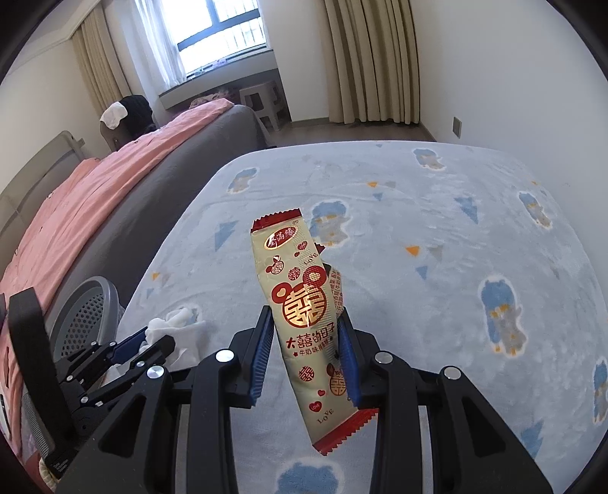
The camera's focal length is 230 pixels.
Depth estimate for the tissue seen at (171, 322), please. Answer: 19.5 cm.
Say which is nearer to the lens: the surface at (273, 195) or the grey bed seen at (159, 179). Answer: The surface at (273, 195).
Less than 33 cm between the lens and the surface at (214, 127)? Return a boolean. Answer: False
